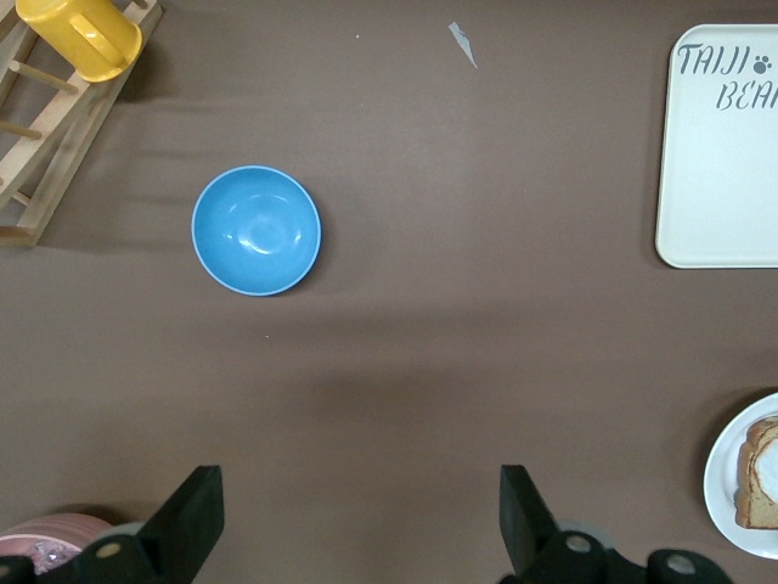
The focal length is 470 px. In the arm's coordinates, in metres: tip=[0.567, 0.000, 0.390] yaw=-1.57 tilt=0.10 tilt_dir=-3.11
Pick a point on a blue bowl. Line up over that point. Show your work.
Blue bowl: at (255, 219)
Going straight down, the gripper lands at: (383, 288)
Gap right in the picture ≈ -0.141 m
Gap up in the picture ≈ 0.083 m
Picture right, in the arm's axes = (cos(yaw), sin(yaw)) = (cos(-1.57), sin(-1.57)) = (0.001, -1.000)
Picture up, in the arm's axes = (-sin(yaw), cos(yaw)) = (1.000, 0.001)
Move = gap right × picture right + gap up × picture up = -0.141 × (0.001, -1.000) + 0.083 × (1.000, 0.001) = (0.083, 0.141) m
Target = tip + move = (0.567, 0.000) + (0.083, 0.141) = (0.650, 0.141) m
Distance to move = √(0.083² + 0.141²) = 0.164 m
Lined up before the move (within 0.02 m)? 0.164 ≥ 0.02, so no
